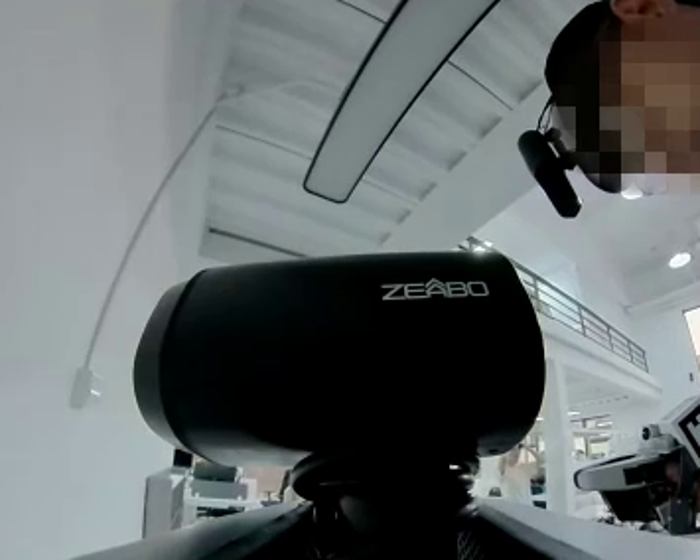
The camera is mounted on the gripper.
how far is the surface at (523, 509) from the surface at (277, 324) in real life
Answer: 0.106 m.
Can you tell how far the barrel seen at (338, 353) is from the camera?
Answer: 0.088 m.
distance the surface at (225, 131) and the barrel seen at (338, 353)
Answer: 1.530 m.
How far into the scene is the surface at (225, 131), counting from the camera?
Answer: 1.322 m.
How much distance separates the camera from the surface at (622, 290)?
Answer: 4.873 m.
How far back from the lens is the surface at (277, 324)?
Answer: 0.096 m.
